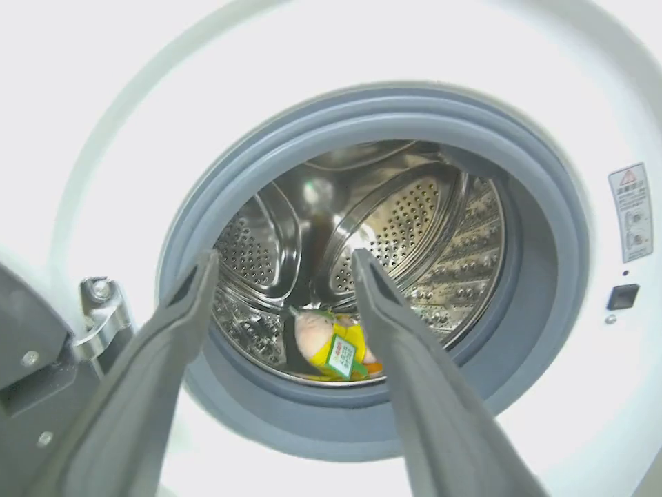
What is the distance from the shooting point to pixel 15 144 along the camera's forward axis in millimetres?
172

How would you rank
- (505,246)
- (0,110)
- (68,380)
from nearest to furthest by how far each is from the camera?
(0,110) < (68,380) < (505,246)

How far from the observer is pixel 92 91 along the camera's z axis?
6.70 inches

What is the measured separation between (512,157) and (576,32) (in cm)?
7.7

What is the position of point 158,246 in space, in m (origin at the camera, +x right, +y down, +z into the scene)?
(-0.124, -0.001, 0.230)

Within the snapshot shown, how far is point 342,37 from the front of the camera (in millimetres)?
192

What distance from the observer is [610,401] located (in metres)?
0.336

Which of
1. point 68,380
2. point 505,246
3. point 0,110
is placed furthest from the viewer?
point 505,246

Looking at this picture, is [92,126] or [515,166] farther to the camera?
[515,166]

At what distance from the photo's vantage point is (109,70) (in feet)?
0.551

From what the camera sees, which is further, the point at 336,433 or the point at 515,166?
the point at 336,433

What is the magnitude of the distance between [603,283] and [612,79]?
15.9cm

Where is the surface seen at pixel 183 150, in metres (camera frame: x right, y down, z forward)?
(-0.094, -0.063, 0.206)

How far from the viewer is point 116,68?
0.168 m

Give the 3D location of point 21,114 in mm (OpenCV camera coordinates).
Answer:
(-175, -76, 167)

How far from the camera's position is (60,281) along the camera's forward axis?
0.214 meters

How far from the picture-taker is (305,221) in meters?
0.659

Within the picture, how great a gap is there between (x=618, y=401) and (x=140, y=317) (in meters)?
0.427

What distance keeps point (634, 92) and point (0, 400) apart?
428 millimetres

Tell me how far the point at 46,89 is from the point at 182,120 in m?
0.074

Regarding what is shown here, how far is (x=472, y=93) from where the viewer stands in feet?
0.711

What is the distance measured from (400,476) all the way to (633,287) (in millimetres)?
280
